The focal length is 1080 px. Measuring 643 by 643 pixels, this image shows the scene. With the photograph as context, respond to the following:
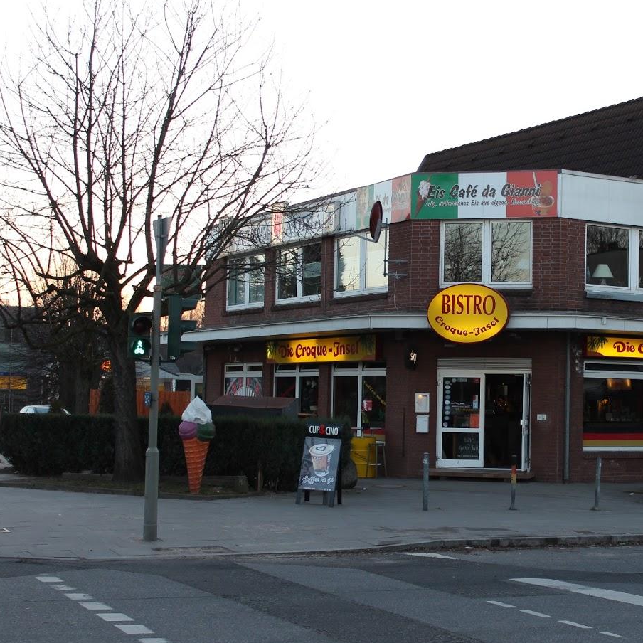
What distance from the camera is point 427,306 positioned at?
78.7 ft

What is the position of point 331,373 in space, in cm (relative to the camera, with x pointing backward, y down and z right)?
(-2758, 134, 25)

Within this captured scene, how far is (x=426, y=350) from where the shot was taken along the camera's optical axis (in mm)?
24869

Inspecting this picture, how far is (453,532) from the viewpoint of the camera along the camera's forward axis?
15.2 metres

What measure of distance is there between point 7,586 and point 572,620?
517 cm

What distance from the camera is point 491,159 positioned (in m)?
30.5

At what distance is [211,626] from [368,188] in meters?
18.7

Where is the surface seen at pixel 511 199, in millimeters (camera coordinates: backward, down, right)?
(-24109, -2720, 4227)

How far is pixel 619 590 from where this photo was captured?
10.8 m

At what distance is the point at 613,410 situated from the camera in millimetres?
25031

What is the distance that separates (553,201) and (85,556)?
1498 centimetres

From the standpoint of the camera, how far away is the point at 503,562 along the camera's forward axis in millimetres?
13100

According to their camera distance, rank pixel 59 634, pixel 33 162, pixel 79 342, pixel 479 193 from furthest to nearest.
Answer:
1. pixel 79 342
2. pixel 479 193
3. pixel 33 162
4. pixel 59 634

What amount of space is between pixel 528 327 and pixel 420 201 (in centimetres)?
381

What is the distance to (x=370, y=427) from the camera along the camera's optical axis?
1030 inches

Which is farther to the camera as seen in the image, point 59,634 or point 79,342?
point 79,342

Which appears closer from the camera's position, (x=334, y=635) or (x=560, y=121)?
(x=334, y=635)

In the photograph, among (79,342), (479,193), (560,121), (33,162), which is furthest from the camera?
(79,342)

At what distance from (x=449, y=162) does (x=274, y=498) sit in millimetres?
15972

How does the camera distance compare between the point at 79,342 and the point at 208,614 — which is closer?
the point at 208,614

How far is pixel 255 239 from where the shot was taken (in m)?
23.2

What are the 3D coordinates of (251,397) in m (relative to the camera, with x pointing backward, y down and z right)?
(-23.56, 1.68, -1.54)

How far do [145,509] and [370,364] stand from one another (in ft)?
43.1
